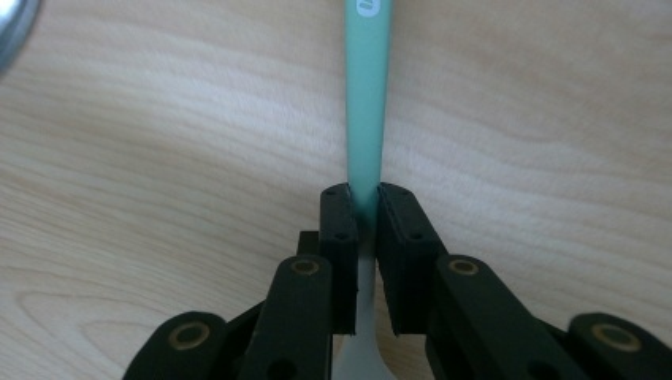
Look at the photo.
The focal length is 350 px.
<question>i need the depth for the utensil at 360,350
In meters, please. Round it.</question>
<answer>0.12 meters</answer>
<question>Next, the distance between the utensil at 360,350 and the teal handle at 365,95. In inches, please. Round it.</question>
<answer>3 inches</answer>
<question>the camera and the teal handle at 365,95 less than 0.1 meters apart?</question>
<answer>yes</answer>
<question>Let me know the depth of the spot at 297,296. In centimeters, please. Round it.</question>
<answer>6 centimeters</answer>
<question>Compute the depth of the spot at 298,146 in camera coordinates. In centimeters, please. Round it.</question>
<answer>13 centimeters</answer>
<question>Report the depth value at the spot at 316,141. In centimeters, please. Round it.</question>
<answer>13 centimeters</answer>
